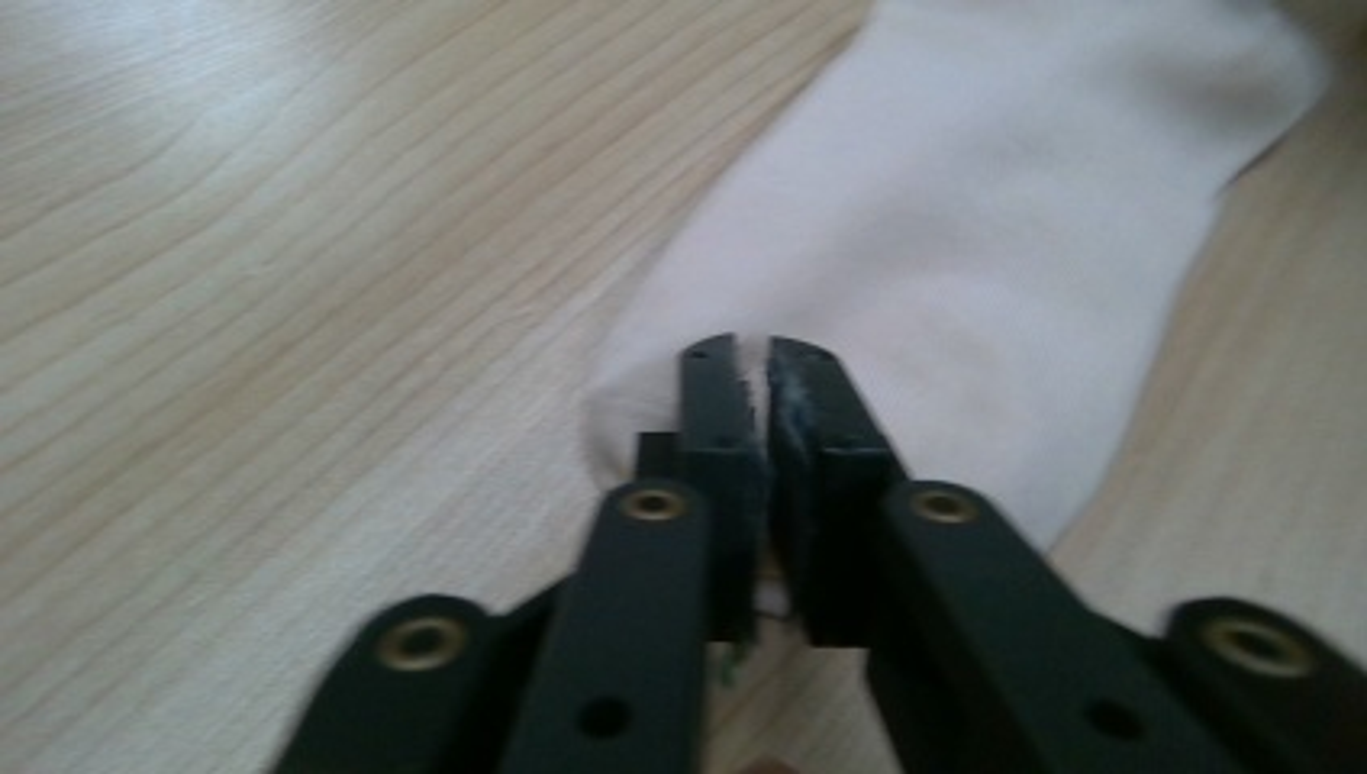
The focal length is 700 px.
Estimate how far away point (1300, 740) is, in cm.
4.8
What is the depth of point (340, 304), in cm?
11.6
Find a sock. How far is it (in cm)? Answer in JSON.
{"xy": [952, 230], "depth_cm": 12.2}
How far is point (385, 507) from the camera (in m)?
0.103
